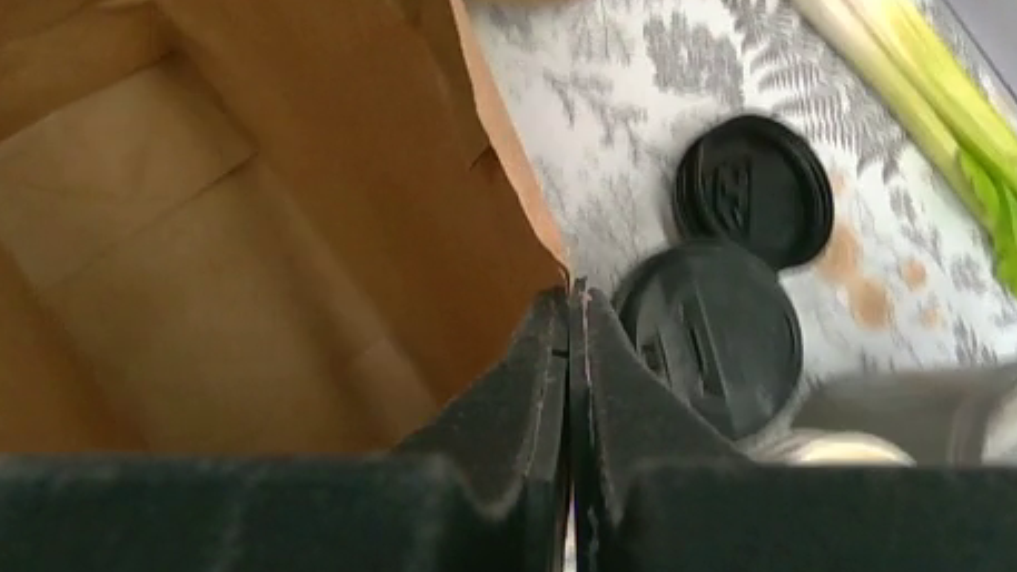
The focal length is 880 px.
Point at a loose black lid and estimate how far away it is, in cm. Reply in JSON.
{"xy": [755, 192], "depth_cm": 49.0}
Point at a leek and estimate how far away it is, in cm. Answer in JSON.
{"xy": [935, 96], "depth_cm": 53.9}
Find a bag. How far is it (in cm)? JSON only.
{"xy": [114, 188], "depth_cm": 34.5}
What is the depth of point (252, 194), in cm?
35.7
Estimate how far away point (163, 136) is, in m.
0.353
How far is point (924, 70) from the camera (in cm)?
53.8
